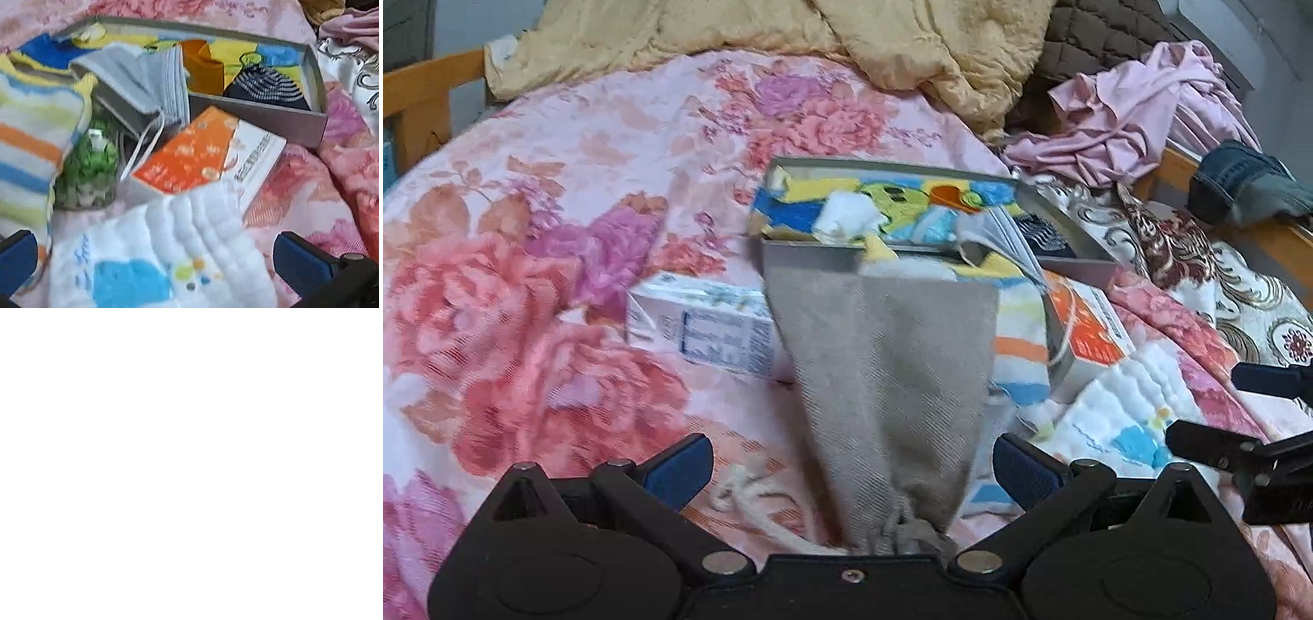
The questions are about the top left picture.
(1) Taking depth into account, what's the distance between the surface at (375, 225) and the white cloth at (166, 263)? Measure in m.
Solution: 0.149 metres.
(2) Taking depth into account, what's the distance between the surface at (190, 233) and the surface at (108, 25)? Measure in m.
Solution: 0.469 metres.
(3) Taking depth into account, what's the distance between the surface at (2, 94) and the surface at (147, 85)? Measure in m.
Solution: 0.123 metres.
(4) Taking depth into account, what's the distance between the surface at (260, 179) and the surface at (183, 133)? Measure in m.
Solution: 0.071 metres.
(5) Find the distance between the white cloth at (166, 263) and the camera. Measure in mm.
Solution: 205 millimetres.
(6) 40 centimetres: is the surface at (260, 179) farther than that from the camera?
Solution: No.
